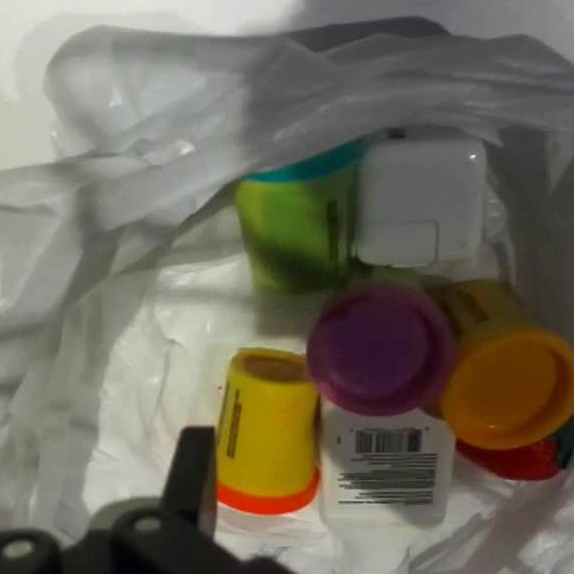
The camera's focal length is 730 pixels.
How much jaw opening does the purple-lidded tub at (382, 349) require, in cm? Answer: 5.1cm.
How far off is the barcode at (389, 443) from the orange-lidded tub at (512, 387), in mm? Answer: 58mm.
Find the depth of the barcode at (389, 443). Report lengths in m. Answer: 0.297m.
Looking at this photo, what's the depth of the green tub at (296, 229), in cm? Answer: 24.3cm.
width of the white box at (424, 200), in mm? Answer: 44mm.
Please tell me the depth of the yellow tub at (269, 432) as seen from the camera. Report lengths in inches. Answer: 11.3in.
